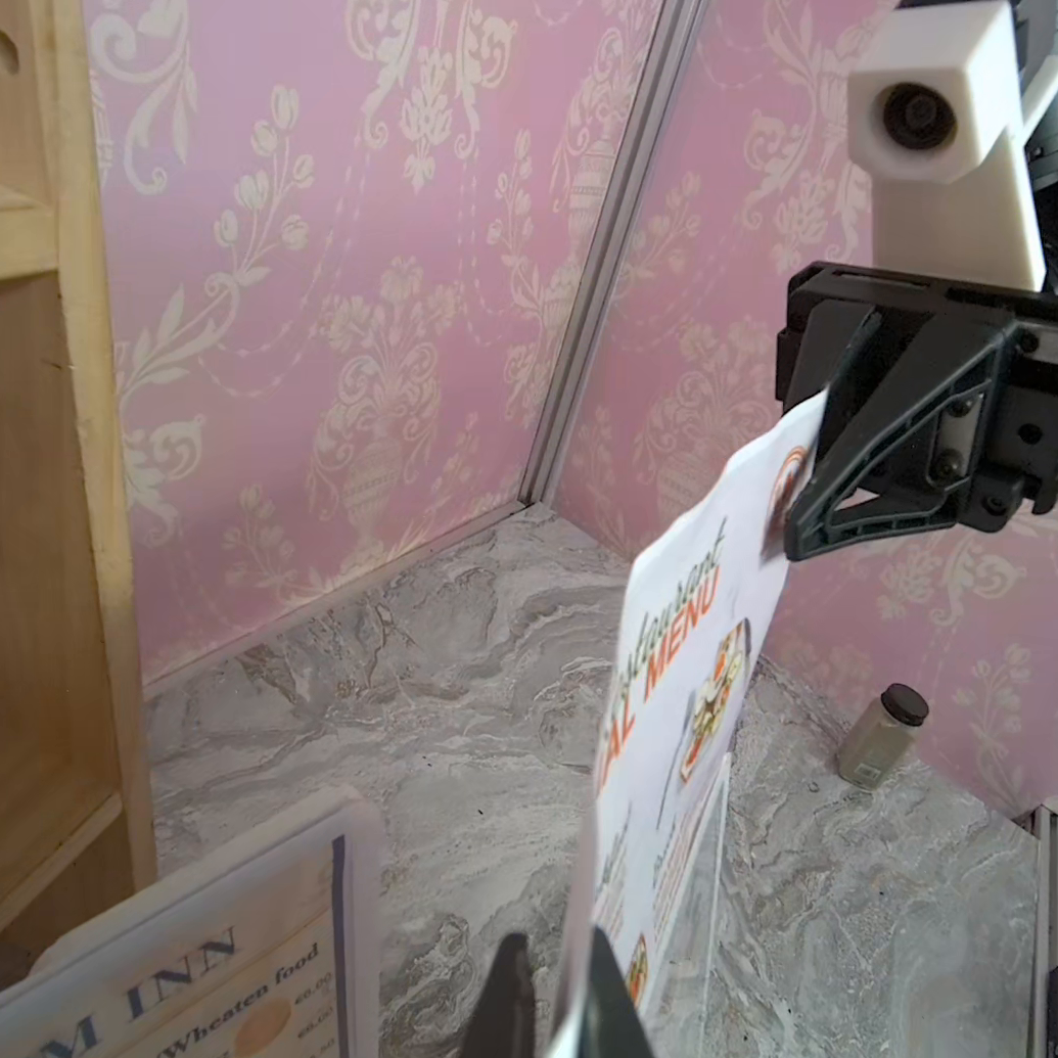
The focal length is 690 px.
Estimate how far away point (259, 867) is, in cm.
19.5
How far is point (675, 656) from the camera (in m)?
0.126
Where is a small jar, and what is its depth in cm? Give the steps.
Pixel: (879, 740)
Edges: (850, 782), (914, 691)
Apparent size = sqrt((914 - 850)**2 + (782 - 691)**2) = 111 px
Physical size ~ 11.4 cm
Depth = focal length * physical size / apparent size = 690 * 11.4 / 111 = 70.9 cm
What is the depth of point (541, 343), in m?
0.858
